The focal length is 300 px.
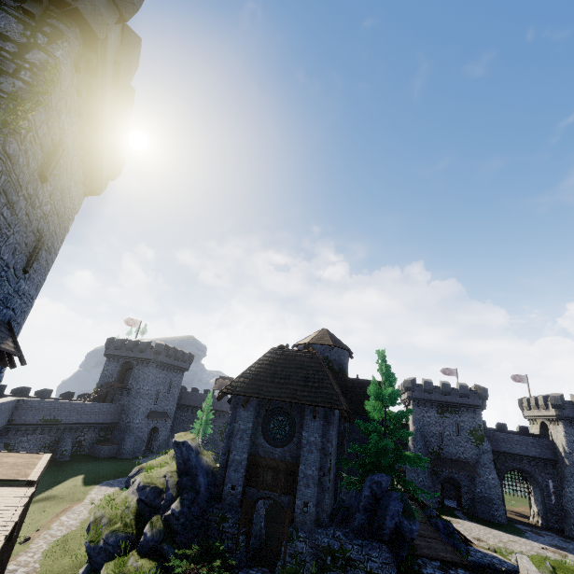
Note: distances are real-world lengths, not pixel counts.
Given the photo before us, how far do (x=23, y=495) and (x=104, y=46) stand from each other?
51.8 ft

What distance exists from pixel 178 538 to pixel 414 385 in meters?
43.7

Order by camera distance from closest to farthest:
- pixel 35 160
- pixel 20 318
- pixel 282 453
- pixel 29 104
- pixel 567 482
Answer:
pixel 29 104 < pixel 35 160 < pixel 20 318 < pixel 282 453 < pixel 567 482

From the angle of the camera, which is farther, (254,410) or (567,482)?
(567,482)

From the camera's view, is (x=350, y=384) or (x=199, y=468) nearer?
(x=199, y=468)

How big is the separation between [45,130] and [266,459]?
16762 millimetres

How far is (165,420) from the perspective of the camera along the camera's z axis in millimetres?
51862

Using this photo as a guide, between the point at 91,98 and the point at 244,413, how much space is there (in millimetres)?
16222

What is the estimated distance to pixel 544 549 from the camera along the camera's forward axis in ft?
101

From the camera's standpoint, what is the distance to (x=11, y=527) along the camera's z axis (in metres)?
8.30

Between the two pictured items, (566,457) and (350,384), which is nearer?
(350,384)

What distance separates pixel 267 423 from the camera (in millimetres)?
16762

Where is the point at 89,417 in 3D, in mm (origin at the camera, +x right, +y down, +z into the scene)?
(-27670, 18244, 41604)

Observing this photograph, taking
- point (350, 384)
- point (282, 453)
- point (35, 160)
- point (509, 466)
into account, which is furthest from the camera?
point (509, 466)

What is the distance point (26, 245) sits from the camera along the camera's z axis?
35.4 ft

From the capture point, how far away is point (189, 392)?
60328mm

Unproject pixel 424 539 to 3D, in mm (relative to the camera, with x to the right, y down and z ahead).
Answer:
(7437, 13680, 16460)

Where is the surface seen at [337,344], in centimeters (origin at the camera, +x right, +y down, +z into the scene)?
(503, 579, 3006)

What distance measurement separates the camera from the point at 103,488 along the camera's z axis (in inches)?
1150

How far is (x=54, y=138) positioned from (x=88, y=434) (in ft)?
151

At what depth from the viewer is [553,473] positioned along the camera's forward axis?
43816 millimetres

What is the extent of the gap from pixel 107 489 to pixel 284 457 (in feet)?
79.7

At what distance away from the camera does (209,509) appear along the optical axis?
15253 millimetres
